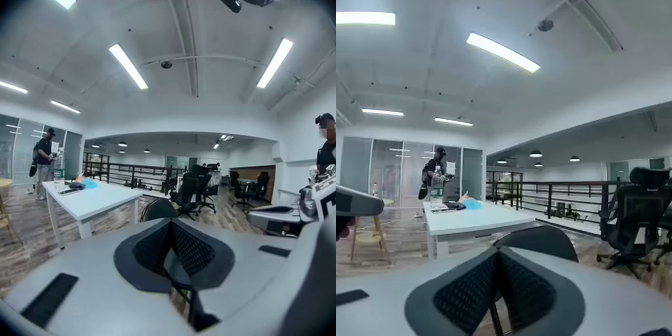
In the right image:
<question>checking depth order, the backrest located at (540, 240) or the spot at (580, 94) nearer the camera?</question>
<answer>the backrest located at (540, 240)</answer>
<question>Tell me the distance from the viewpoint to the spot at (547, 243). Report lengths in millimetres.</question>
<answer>about 570 mm</answer>
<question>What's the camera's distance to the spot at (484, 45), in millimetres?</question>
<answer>about 1801 mm</answer>
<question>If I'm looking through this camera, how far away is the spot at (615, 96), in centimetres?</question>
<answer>about 229.3 cm</answer>
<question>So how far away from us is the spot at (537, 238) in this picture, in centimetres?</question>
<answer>about 56.3 cm</answer>
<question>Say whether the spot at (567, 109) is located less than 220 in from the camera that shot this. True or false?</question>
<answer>true</answer>
